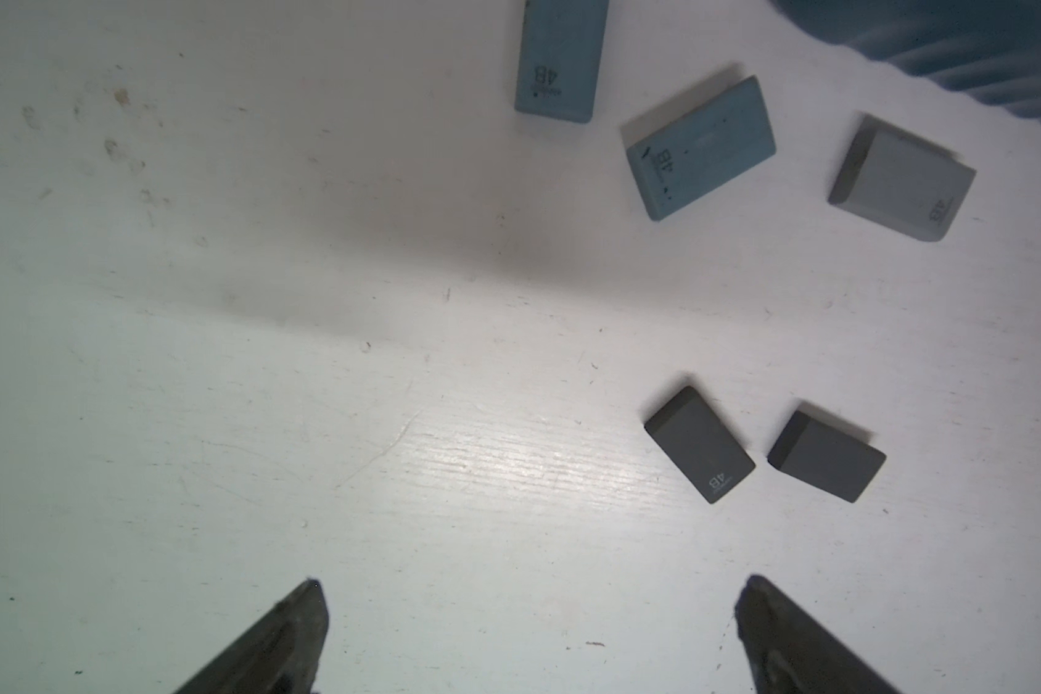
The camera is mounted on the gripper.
Q: Depth to the light grey eraser, please. Give it in mm. Number only.
A: 146
Q: From the image, estimate how long the light grey eraser really is. Give it in mm. Number only.
A: 46
